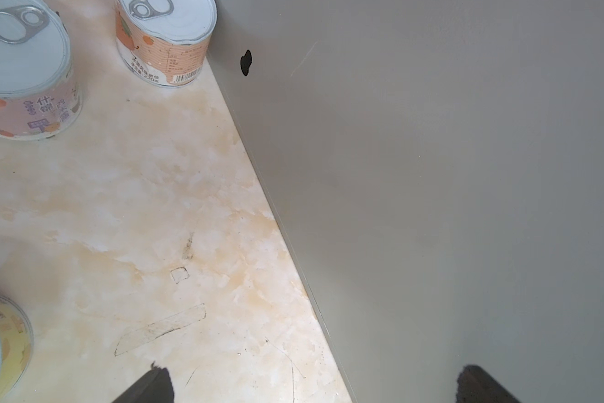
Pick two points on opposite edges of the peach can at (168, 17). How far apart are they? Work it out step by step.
Physical size ≈ 7.8 cm
Edge pixels: (116, 21), (217, 15)
Size in pixels = √((217 - 116)² + (21 - 15)²) = 101 px
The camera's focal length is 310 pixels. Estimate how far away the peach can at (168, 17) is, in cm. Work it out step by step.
Depth = focal length · physical size / size in pixels = 310 · 7.8 / 101 = 23.9 cm
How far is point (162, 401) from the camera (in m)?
0.092
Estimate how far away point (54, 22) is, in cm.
20.1
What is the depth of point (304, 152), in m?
0.240
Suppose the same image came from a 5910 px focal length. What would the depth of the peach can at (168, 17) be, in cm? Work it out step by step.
Depth = focal length · physical size / size in pixels = 5910 · 7.8 / 101 = 456.4 cm
